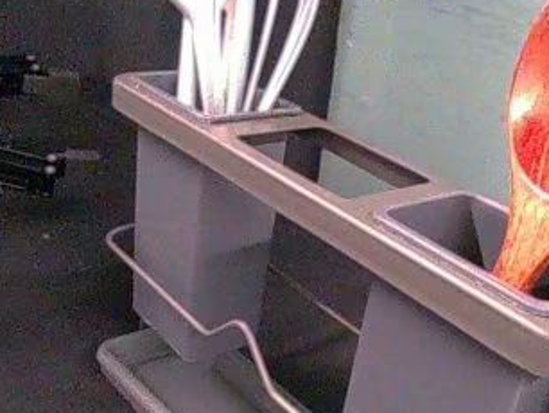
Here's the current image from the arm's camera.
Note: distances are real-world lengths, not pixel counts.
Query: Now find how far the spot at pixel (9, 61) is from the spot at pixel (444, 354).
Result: 34.4 cm.
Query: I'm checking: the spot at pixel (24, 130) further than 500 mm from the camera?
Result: Yes.
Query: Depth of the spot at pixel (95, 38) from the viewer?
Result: 89.6 cm.
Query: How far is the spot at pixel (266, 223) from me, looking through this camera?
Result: 32.1 cm.
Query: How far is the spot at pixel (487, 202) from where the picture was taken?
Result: 23.9 cm.
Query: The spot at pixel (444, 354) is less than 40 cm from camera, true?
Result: Yes.
